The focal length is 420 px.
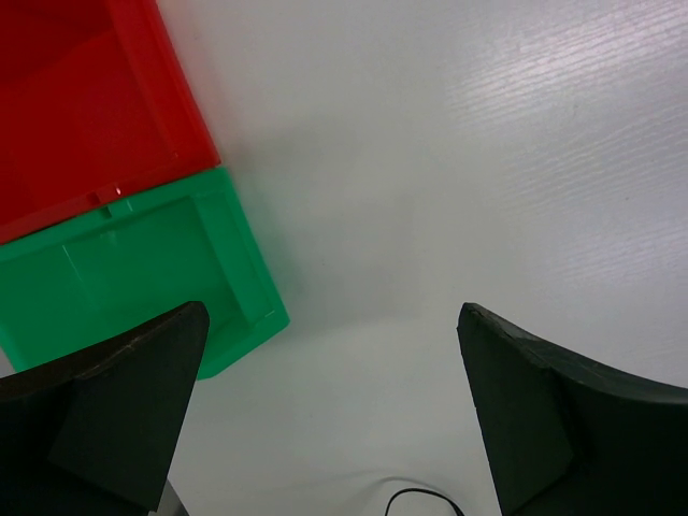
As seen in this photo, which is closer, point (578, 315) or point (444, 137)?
point (444, 137)

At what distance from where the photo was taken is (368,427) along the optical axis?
0.36m

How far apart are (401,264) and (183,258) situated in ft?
0.56

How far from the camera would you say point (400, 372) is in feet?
1.10

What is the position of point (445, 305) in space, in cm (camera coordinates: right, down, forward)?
(7.3, 3.1, 31.1)

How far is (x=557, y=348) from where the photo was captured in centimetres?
9.8

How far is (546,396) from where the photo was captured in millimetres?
84

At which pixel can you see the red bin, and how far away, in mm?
(75, 118), 302 mm

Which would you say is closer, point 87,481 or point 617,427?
point 617,427

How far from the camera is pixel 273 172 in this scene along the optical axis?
29.7cm

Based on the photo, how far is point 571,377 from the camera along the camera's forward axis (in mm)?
79

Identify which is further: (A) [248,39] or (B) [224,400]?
(B) [224,400]

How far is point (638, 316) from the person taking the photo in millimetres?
292

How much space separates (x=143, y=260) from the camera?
13.26 inches

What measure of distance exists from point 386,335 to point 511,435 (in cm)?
22.5

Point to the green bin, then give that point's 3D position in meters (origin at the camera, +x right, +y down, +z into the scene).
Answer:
[129, 281], at (-0.180, 0.014, 0.345)

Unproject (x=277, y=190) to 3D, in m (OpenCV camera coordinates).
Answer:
(-0.049, -0.052, 0.301)

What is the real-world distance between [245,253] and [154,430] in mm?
186

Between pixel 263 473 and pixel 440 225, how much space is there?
286 millimetres
